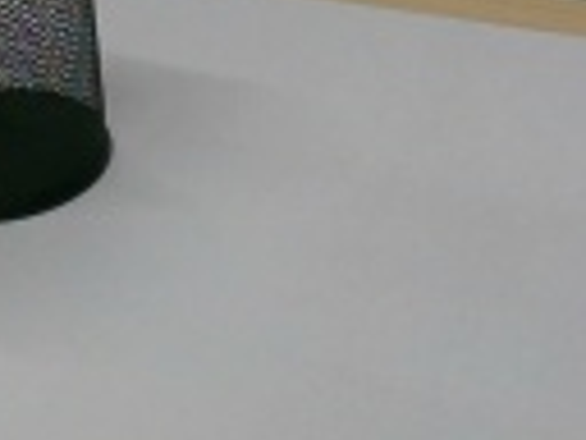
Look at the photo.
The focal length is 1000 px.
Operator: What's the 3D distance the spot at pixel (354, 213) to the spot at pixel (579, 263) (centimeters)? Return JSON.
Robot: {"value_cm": 7.2}
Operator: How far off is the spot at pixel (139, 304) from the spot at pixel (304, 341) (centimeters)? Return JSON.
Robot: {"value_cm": 5.1}
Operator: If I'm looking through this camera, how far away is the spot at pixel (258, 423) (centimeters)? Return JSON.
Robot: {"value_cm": 26.3}
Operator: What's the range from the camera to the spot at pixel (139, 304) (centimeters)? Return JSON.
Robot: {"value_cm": 29.9}
